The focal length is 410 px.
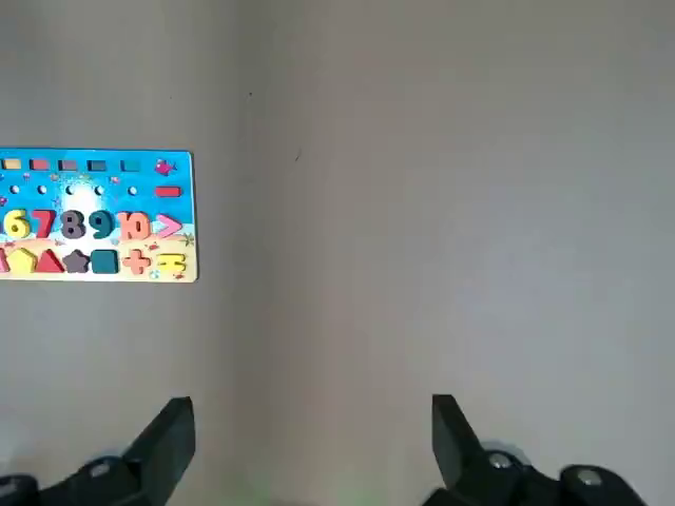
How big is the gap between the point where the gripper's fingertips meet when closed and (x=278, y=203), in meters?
0.421

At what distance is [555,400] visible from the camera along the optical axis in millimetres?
602

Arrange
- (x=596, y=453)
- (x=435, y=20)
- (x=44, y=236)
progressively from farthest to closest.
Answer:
(x=596, y=453) > (x=44, y=236) > (x=435, y=20)

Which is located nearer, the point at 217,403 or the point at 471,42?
the point at 471,42

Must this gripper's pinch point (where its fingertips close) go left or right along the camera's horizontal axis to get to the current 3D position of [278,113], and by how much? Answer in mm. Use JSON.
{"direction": "left", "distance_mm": 69}

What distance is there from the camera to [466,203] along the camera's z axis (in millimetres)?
549

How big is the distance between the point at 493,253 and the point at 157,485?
524 mm

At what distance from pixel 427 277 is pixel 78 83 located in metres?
0.524

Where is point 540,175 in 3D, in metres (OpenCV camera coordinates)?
(0.268, -0.106, 0.540)

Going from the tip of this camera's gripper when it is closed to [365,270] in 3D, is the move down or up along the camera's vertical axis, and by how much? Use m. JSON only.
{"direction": "up", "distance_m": 0.033}

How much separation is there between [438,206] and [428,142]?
3.32 inches

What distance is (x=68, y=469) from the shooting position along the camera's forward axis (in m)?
0.624

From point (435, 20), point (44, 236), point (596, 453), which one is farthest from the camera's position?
point (596, 453)

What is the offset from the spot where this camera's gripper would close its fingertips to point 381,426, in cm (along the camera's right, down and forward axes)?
(7.2, 20.3, 45.5)

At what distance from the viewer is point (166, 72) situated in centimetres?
51.8

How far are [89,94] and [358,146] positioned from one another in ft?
1.159

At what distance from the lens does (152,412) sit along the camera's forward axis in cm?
60.6

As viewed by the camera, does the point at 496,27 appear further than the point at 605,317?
No

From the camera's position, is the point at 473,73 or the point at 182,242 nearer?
the point at 473,73

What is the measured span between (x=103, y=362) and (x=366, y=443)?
15.99 inches

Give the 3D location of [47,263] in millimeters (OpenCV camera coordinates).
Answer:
(-402, 11, 559)

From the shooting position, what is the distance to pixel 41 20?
1.658 feet

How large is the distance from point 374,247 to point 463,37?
28.8 centimetres

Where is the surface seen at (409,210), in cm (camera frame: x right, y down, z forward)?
(9.6, -6.0, 55.3)

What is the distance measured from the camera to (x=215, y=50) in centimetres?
51.3

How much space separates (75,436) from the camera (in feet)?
2.011

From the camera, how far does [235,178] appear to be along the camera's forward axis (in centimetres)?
54.5
